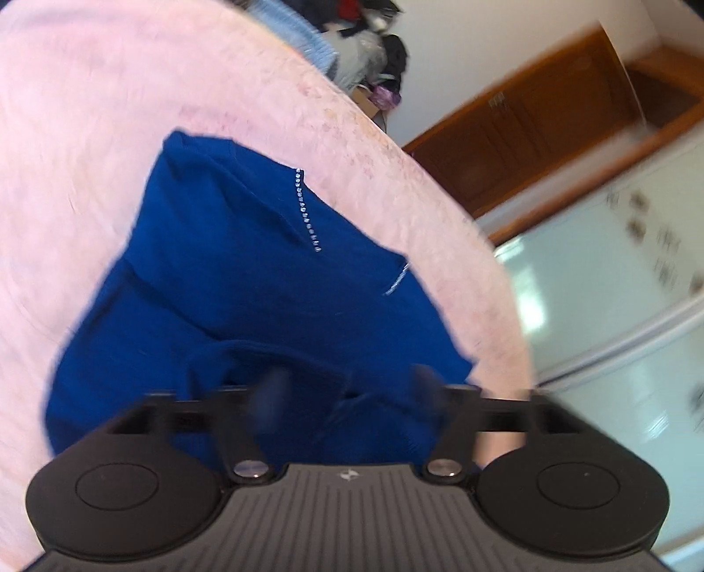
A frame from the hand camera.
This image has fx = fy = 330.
Weighing the spot at 459,344 against the spot at 113,226 for camera distance, the nearer is the spot at 113,226.
The z-distance from the camera to the spot at 348,364 is 28.4 centimeters.
Of the spot at 576,284 and the spot at 359,240, the one nearer the lens is the spot at 359,240.
The spot at 225,331 appears at a camera distance of 21.3 centimeters.
distance from the spot at 348,364 to the spot at 325,8 is roughly 169.2 centimeters
Taking depth into account, the spot at 113,226 and the spot at 359,240 are 27.7 centimeters apart.
From the viewpoint of this photo, the spot at 325,8 is 116.2 centimeters away.
